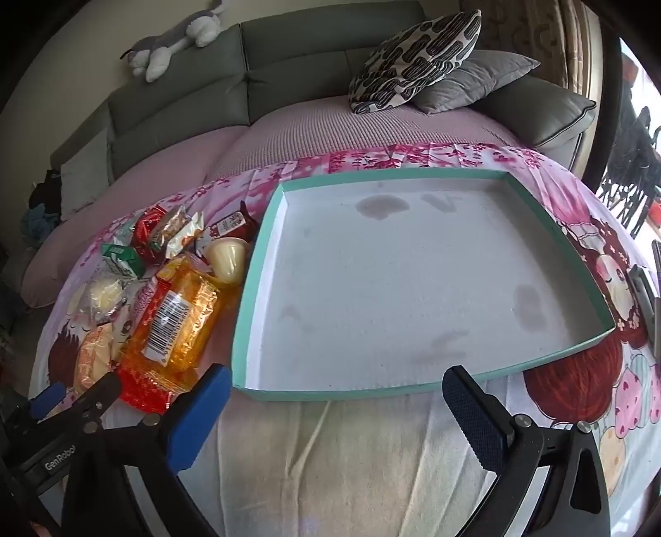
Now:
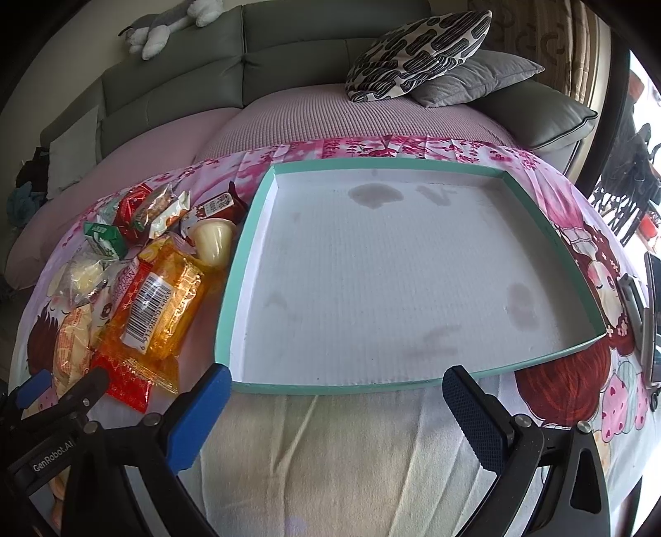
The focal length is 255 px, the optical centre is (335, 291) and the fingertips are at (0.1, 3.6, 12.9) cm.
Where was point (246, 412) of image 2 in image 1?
[264, 419]
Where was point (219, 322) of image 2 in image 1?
[235, 335]
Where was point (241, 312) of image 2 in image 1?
[256, 325]
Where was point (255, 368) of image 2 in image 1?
[270, 377]
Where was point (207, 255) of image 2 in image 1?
[222, 273]
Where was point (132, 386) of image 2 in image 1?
[154, 396]
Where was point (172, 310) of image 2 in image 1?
[191, 325]
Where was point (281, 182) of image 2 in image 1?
[290, 199]
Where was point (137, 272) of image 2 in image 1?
[156, 291]
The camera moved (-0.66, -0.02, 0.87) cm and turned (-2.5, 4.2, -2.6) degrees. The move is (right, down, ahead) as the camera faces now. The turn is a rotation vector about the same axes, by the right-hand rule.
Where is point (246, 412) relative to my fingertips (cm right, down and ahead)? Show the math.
In image 1: (264, 419)
Lens distortion: too large to triangulate
Estimated depth ≈ 14.1 cm
Right of the camera ≈ -5.6 cm
Down from the camera ≈ 7.7 cm
From the fingertips = (right, down, depth) - fingertips = (-5.6, 7.7, 14.1) - (0.1, 3.6, 12.9) = (-5.7, 4.1, 1.2) cm
Between the fingers? no
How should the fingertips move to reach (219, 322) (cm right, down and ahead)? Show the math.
In image 1: (235, 335)
Lens distortion: small
With the camera's turn undone = (235, 335) rotated by (2.5, -4.2, 2.6) degrees = (212, 320)
Parallax in x = 212 - 219 = -7 px, too small to triangulate
Estimated depth ≈ 14.3 cm
Right of the camera ≈ -7.1 cm
Down from the camera ≈ 1.9 cm
From the fingertips = (right, down, depth) - fingertips = (-7.1, 1.9, 14.3) - (0.1, 3.6, 12.9) = (-7.2, -1.7, 1.4) cm
Between the fingers? no
